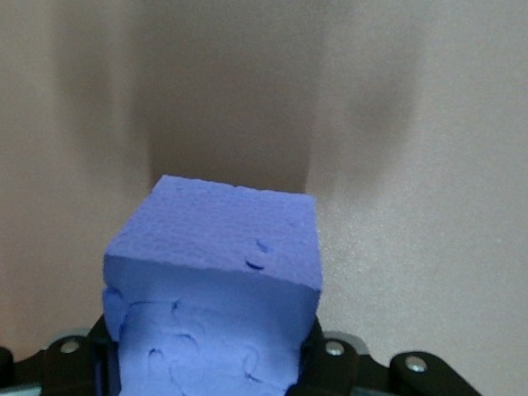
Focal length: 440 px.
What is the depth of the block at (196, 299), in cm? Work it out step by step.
Physical size ≈ 5.8 cm
Opposite edges: (104, 299), (318, 299)
Size in the image = 318 - 104 = 214 px
Depth = focal length * physical size / size in the image = 440 * 5.8 / 214 = 11.9 cm
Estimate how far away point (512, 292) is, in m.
0.18
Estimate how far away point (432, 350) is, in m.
0.19
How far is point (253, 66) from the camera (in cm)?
17.4
